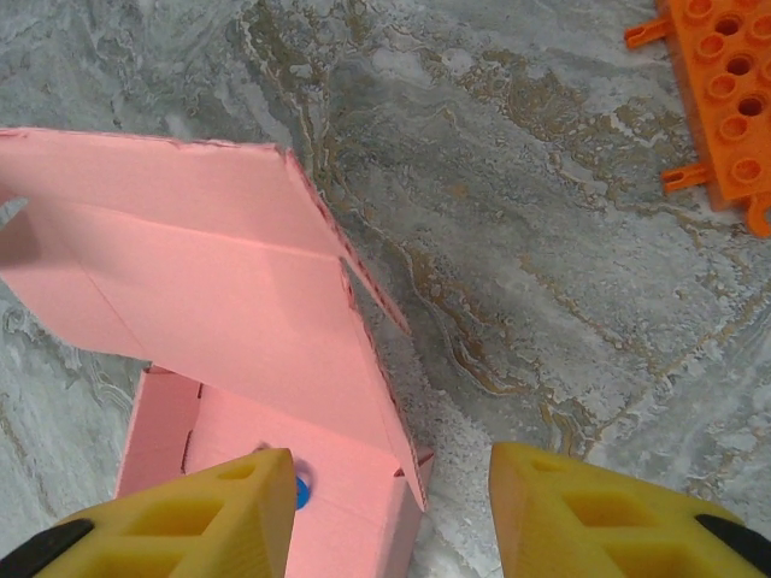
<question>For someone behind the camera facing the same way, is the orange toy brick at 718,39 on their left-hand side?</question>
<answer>no</answer>
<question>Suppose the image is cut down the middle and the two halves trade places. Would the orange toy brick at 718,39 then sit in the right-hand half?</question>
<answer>no</answer>
